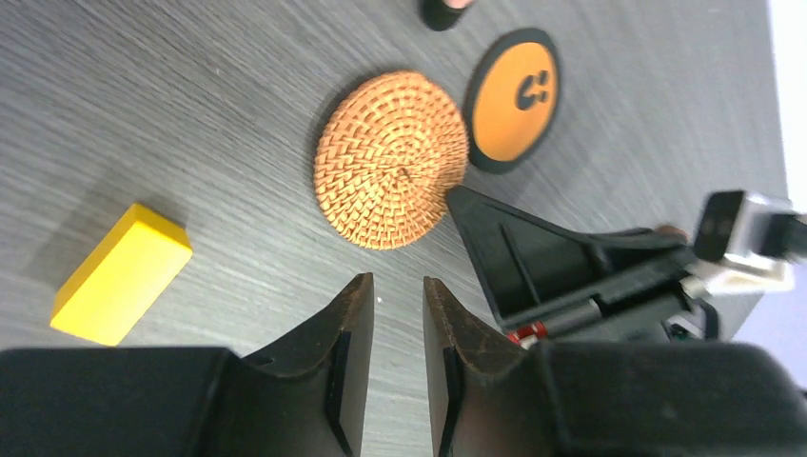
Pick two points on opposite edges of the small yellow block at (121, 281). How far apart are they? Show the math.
Physical size ≈ 3.2 cm
Opposite edges: (89, 254), (150, 306)
Apparent size = √((150 − 89)² + (306 − 254)²) = 80 px
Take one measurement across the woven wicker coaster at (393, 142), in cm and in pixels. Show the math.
Physical size ≈ 9.6 cm
Opposite edges: (350, 240), (429, 82)
Apparent size = √((429 − 350)² + (240 − 82)²) = 177 px
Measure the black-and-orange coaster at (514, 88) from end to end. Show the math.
Physical size ≈ 8.9 cm
Opposite edges: (490, 171), (533, 29)
Apparent size = √((533 − 490)² + (171 − 29)²) = 148 px
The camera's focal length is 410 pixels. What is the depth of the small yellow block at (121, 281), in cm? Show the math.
Distance from the camera = focal length × physical size ÷ apparent size = 410 × 3.2 ÷ 80 = 16.4 cm
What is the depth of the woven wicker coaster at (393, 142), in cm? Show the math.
Distance from the camera = focal length × physical size ÷ apparent size = 410 × 9.6 ÷ 177 = 22.2 cm
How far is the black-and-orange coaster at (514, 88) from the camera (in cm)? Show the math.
Distance from the camera = focal length × physical size ÷ apparent size = 410 × 8.9 ÷ 148 = 24.7 cm
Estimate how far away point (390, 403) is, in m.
0.312
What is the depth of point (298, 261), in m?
0.225
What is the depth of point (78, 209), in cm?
16.3
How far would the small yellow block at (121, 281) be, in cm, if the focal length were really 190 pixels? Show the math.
Distance from the camera = focal length × physical size ÷ apparent size = 190 × 3.2 ÷ 80 = 7.6 cm
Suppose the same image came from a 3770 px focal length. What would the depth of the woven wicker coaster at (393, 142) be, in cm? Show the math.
Distance from the camera = focal length × physical size ÷ apparent size = 3770 × 9.6 ÷ 177 = 204.5 cm
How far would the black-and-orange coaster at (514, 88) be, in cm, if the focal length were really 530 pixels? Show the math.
Distance from the camera = focal length × physical size ÷ apparent size = 530 × 8.9 ÷ 148 = 31.9 cm
